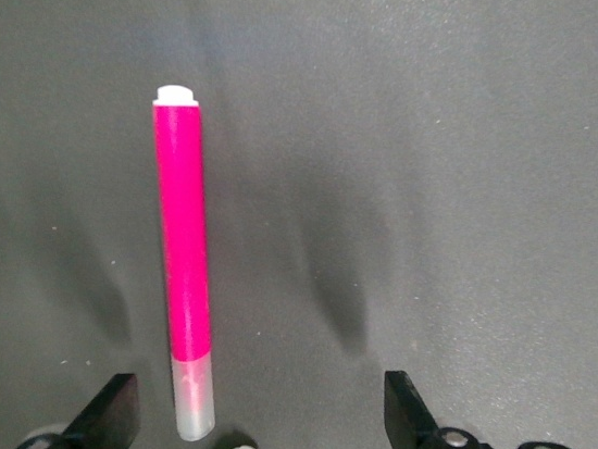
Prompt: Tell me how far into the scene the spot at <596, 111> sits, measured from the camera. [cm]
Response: 14.3 centimetres

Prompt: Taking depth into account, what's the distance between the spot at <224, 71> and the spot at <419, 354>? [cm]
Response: 12.8 centimetres

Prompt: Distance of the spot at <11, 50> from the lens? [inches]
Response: 5.8 inches

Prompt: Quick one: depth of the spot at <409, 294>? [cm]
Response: 15.9 centimetres

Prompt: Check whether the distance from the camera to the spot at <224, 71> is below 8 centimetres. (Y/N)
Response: N

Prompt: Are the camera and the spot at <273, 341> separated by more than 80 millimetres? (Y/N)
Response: Y

